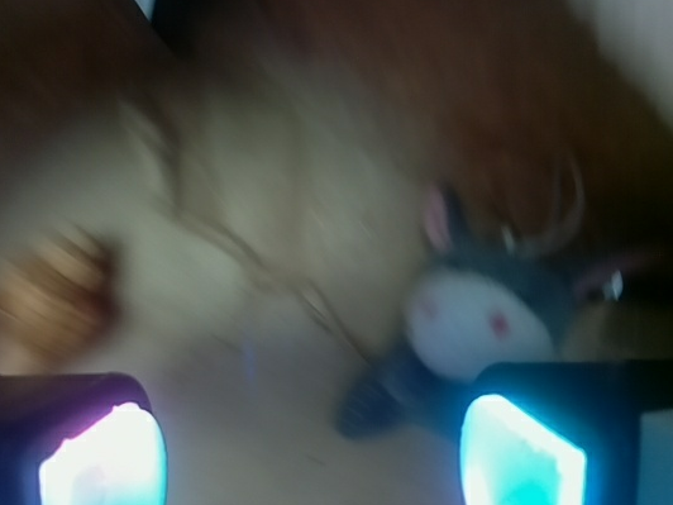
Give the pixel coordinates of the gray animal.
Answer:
[483, 327]

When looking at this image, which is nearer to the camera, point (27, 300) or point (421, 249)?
point (27, 300)

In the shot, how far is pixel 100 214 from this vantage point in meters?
0.13

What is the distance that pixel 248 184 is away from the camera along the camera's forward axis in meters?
0.14

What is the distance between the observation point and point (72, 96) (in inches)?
4.84

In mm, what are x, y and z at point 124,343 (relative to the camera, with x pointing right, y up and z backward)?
(-67, -29, -125)

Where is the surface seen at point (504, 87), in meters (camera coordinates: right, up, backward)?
(0.046, 0.045, -0.115)

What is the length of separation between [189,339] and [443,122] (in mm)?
107

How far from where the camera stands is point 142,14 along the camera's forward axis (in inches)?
5.01

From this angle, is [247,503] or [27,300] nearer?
[27,300]

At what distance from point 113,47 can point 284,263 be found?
90 mm

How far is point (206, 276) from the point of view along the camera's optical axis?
0.13 metres

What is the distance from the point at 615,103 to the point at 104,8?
14.5cm

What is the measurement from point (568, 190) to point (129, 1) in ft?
0.48

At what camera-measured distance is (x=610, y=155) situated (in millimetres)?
105

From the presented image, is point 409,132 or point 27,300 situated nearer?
point 27,300

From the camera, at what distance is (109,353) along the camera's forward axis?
0.12 meters

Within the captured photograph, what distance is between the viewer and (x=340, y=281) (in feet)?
0.46
